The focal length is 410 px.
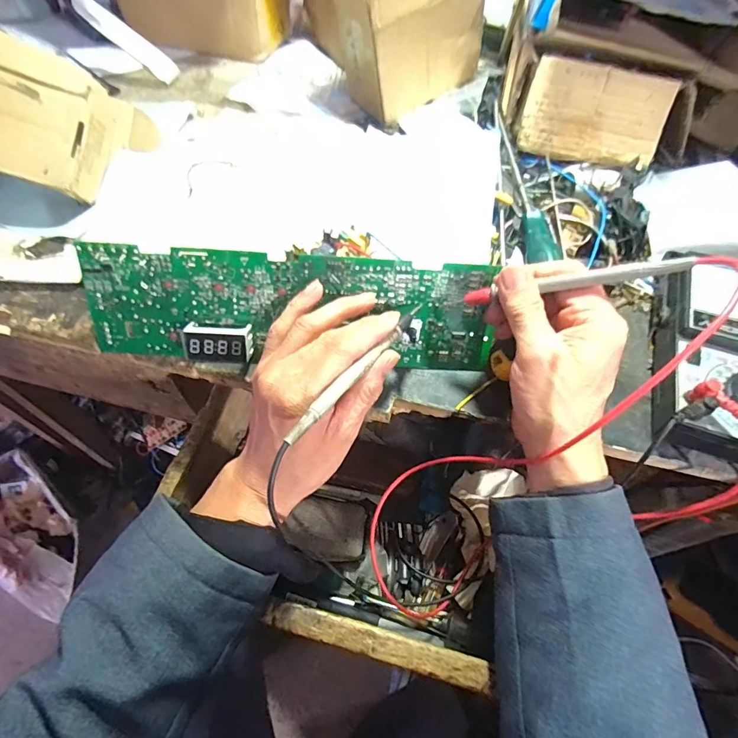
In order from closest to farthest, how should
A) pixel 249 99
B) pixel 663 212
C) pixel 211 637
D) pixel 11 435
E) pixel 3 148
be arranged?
pixel 211 637 < pixel 3 148 < pixel 663 212 < pixel 249 99 < pixel 11 435

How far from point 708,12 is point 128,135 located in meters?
0.609

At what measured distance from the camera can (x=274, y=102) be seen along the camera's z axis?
1.776ft

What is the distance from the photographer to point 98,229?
1.373ft

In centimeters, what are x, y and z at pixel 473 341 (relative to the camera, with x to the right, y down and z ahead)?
(8.3, -2.2, 32.8)

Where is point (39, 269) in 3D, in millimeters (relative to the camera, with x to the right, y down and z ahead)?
(-304, -92, 383)

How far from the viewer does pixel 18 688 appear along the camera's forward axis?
0.252 meters

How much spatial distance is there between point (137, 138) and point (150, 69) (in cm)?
14.6

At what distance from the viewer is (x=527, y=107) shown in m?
0.436

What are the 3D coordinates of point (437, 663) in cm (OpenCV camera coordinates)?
(4.9, 21.0, 29.6)

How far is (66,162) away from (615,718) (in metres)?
0.575

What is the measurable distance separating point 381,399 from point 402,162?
292 millimetres

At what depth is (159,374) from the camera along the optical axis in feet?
1.374

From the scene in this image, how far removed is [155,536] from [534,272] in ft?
1.003

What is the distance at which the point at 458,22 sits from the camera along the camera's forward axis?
1.516 ft

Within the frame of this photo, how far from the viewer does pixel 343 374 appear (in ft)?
0.838

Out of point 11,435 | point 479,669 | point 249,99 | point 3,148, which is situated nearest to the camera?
point 479,669

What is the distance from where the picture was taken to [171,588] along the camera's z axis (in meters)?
0.258

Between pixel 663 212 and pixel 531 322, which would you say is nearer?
pixel 531 322

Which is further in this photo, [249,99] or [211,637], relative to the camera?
[249,99]

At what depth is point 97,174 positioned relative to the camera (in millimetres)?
425

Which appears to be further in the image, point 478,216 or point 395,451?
point 395,451

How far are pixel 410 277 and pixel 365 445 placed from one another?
22.8cm
